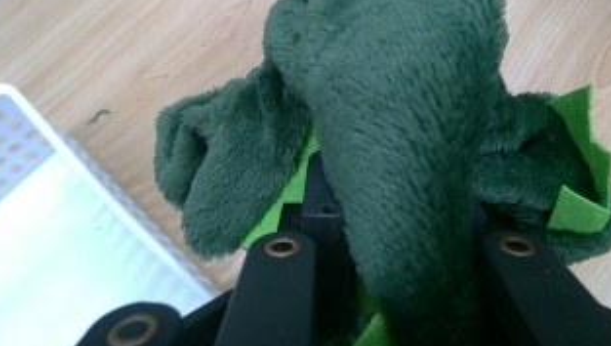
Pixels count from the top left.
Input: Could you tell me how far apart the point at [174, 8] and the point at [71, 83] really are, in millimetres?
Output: Roughly 107 millimetres in a straight line.
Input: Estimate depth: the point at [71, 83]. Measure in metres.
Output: It's 0.366 metres away.
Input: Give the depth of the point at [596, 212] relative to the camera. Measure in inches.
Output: Around 3.4 inches.
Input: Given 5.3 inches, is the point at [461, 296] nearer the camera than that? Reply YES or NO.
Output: YES.
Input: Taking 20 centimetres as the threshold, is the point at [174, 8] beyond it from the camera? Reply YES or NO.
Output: YES.
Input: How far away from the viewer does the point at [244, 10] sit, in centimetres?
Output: Approximately 36.7 centimetres.
